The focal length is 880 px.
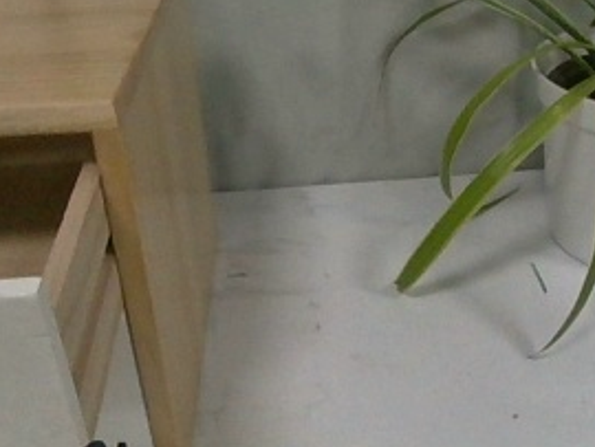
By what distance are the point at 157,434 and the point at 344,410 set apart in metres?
0.115

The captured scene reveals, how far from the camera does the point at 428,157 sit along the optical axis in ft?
2.376

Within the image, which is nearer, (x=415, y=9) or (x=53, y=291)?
(x=53, y=291)

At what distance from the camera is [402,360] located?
1.759 ft

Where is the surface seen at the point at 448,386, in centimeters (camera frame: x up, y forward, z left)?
(-9.6, 51.1, -9.0)

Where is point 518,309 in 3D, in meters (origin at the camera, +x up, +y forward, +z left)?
(-0.057, 0.571, -0.147)

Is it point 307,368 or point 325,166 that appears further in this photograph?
point 325,166

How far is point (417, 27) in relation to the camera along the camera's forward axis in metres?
0.666

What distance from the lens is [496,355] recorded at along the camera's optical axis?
20.91 inches

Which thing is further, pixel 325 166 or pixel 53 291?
pixel 325 166

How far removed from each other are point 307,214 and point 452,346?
195 mm

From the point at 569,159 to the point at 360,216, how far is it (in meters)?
0.172

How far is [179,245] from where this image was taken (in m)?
0.488

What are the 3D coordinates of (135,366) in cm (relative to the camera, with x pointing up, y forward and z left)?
(-6.7, 41.5, 7.5)

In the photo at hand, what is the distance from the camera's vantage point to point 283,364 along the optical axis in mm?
540

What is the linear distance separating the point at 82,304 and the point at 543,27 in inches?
17.35

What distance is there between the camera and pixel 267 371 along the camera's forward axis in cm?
53.5

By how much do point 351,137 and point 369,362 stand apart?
233mm

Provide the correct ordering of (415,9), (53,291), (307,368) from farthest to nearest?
1. (415,9)
2. (307,368)
3. (53,291)

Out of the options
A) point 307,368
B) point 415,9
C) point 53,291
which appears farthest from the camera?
point 415,9

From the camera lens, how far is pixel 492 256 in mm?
624

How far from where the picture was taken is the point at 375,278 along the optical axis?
614 mm

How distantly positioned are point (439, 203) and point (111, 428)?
1.147 ft
